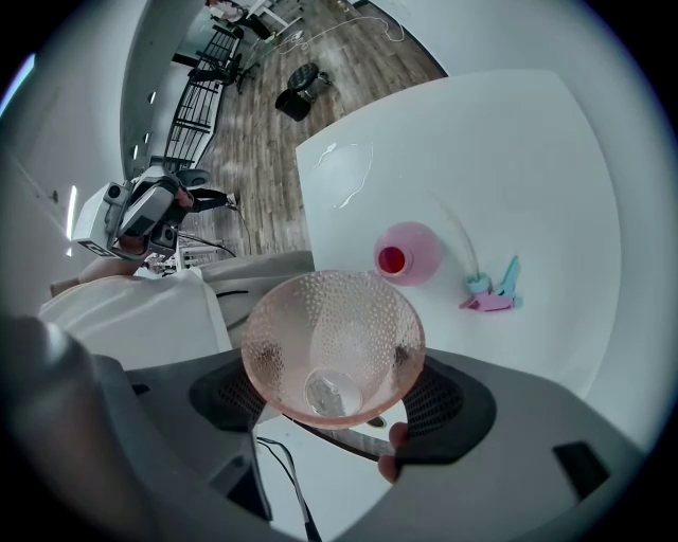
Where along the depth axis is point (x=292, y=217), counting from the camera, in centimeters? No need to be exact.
144 cm
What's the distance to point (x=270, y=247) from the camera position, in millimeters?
1682 mm
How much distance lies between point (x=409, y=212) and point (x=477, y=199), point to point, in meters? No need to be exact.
0.11 m
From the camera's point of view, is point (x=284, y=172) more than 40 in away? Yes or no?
yes
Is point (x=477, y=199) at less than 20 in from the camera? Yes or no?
yes
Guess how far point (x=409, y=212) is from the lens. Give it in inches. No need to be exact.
9 in
